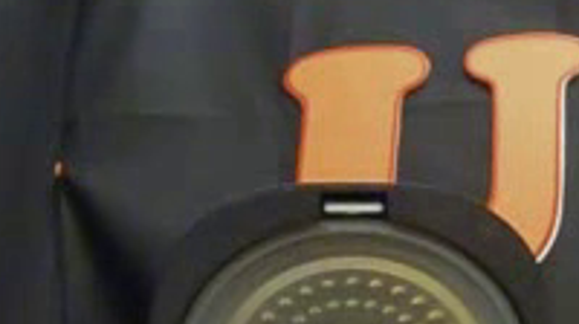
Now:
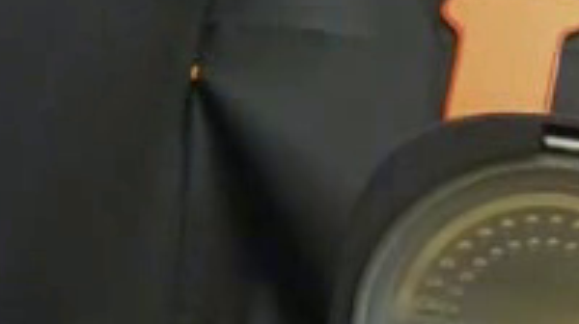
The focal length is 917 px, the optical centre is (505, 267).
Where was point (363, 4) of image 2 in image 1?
[209, 84]
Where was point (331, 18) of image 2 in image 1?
[180, 101]
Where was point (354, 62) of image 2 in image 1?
[205, 142]
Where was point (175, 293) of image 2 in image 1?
out of view
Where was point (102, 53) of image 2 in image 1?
out of view
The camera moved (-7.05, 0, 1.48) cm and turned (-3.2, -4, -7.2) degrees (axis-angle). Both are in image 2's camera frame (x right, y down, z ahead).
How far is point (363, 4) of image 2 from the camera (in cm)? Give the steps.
In image 1: (209, 84)
Lens distortion: too large to triangulate
Depth ≈ 91.6 cm
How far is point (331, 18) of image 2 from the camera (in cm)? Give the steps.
In image 1: (180, 101)
Lens distortion: too large to triangulate
Depth ≈ 91.6 cm
